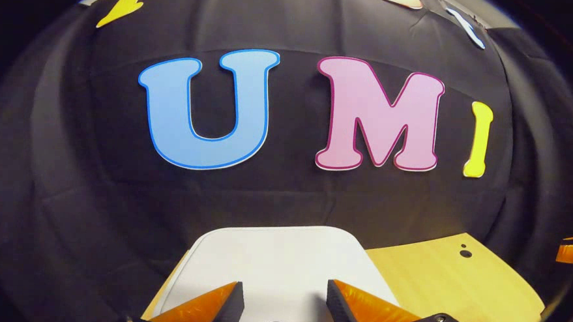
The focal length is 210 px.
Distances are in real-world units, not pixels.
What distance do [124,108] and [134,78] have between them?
93mm

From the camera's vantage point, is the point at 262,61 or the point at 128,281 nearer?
the point at 262,61

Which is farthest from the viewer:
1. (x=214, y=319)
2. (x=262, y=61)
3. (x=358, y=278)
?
(x=262, y=61)

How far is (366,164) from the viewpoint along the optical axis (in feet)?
1.622

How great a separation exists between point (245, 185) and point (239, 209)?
79 millimetres

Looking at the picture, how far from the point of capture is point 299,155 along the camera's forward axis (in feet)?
1.571

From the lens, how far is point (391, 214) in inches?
21.60

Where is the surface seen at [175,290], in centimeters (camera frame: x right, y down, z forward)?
(-11.5, 14.3, 14.9)

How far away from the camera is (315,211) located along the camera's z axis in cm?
52.9

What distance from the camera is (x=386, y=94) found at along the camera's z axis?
44.1cm

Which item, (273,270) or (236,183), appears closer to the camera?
(273,270)

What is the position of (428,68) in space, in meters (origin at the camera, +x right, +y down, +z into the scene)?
(0.383, -0.311, 0.421)

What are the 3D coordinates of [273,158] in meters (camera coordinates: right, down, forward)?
(-0.030, -0.008, 0.476)

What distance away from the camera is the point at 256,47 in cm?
41.2

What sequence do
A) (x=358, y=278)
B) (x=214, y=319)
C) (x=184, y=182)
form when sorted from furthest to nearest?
(x=184, y=182)
(x=358, y=278)
(x=214, y=319)

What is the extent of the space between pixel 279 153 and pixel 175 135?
0.252m

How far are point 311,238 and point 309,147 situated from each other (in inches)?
10.45

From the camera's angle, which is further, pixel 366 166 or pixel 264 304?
pixel 366 166

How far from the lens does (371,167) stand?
49.7cm

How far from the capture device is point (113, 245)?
48.4 centimetres

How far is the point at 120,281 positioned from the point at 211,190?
1.990ft

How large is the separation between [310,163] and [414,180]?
0.310 meters

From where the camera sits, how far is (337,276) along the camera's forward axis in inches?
7.35
